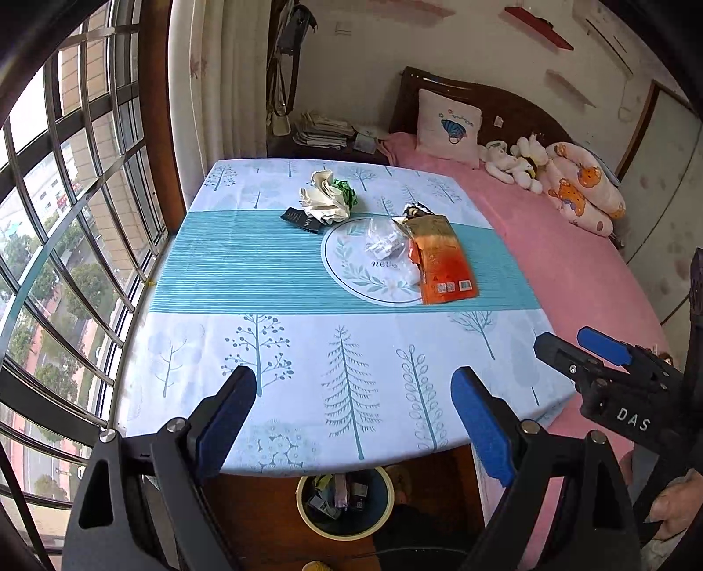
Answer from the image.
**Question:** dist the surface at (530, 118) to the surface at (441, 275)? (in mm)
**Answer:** about 1691 millimeters

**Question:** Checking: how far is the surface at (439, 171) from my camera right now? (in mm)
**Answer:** about 1030 millimeters

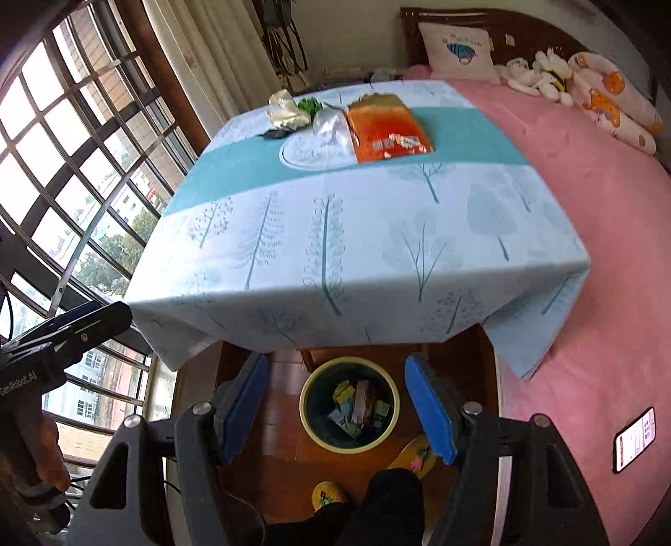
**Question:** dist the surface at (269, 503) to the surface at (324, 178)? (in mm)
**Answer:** about 995 millimeters

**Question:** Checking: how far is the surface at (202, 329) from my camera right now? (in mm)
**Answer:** about 355 millimeters

